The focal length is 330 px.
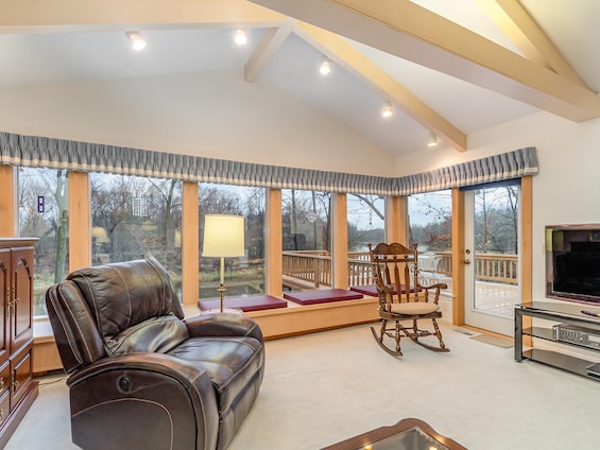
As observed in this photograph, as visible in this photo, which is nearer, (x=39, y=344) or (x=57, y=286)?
(x=57, y=286)

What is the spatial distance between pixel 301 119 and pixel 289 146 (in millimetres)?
425

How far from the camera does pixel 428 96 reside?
365 centimetres

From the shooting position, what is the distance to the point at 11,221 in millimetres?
2885

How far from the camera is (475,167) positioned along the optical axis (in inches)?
154

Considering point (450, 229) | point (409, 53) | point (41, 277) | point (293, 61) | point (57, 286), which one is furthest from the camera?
point (450, 229)

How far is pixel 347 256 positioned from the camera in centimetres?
480

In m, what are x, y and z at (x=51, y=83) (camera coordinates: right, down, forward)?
(-2.32, -1.32, 3.02)

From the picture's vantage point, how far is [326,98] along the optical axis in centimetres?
421

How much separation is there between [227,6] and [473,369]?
3575mm

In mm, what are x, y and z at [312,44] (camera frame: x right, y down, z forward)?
(115, -1646, 2964)

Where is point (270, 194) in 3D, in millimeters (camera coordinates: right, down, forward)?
(-387, -392, 4224)

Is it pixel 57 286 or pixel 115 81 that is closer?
pixel 57 286

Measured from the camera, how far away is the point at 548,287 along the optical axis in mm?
3210

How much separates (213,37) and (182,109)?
92 centimetres

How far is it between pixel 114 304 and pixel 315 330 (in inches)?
98.8

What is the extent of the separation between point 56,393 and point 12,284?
3.30ft

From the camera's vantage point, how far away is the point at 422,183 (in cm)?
462

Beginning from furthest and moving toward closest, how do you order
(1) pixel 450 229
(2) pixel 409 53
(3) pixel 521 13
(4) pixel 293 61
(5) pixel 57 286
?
(1) pixel 450 229 > (4) pixel 293 61 > (3) pixel 521 13 > (2) pixel 409 53 > (5) pixel 57 286

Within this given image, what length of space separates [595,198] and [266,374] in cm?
331

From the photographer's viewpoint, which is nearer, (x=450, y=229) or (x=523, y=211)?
(x=523, y=211)

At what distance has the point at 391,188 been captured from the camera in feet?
16.5

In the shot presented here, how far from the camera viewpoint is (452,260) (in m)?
4.31
